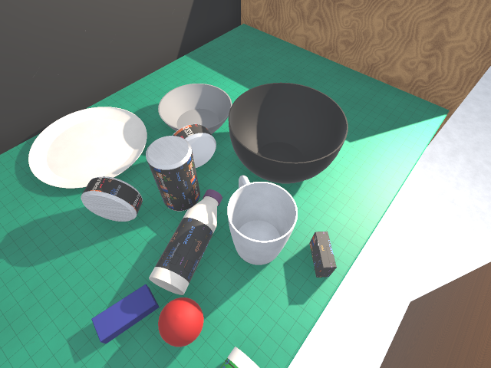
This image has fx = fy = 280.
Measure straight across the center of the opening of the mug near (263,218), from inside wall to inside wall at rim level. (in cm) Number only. 8.9
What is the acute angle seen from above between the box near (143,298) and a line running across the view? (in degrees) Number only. 36
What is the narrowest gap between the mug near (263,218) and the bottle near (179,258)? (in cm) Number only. 2.6
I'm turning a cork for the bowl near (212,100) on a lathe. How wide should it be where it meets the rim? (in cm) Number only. 14.5
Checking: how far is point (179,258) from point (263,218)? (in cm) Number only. 15.3
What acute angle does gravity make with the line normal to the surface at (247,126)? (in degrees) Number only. 60
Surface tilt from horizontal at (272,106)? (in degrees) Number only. 72
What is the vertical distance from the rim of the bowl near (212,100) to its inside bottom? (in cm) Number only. 4.5
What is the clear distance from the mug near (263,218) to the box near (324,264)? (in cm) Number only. 4.0
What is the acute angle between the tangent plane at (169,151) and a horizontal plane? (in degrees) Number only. 0
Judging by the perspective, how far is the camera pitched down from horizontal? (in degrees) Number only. 54
